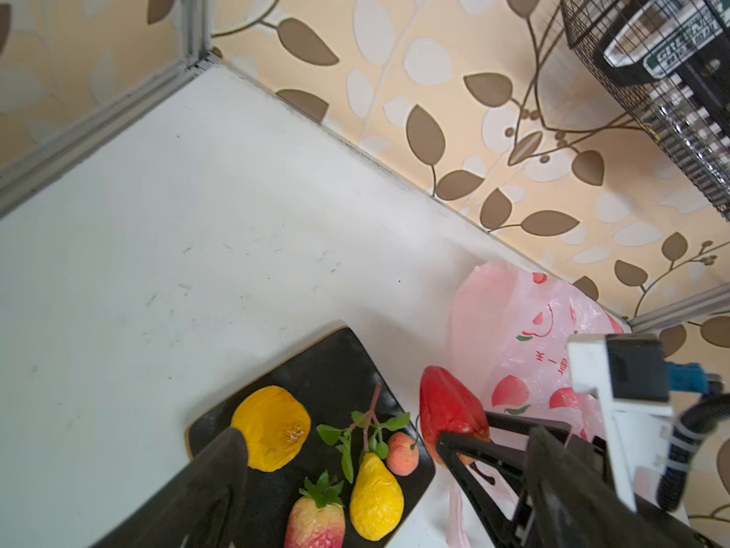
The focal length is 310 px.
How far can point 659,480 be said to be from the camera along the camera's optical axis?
16.2 centimetres

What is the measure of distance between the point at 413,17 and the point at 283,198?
32.8cm

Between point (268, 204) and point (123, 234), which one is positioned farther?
point (268, 204)

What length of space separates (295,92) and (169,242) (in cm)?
37.9

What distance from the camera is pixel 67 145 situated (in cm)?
42.8

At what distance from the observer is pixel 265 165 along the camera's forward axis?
0.50m

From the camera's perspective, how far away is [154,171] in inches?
16.33

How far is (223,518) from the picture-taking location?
0.09 metres

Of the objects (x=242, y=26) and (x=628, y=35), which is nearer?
(x=628, y=35)

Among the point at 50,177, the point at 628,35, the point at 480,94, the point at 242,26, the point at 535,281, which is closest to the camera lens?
the point at 628,35

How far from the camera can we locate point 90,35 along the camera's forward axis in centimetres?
41.3

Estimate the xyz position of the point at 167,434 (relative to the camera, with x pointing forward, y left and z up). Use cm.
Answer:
(29.9, 18.2, -14.0)

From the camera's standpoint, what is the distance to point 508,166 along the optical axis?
0.59m

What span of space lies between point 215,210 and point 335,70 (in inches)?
12.83

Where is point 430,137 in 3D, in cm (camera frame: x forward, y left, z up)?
(59.2, -13.0, 25.0)

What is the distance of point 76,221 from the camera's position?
35.2 cm

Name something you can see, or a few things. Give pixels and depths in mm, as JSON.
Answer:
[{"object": "mat", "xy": [330, 361], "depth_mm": 372}]

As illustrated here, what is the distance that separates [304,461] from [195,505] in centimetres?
27.5
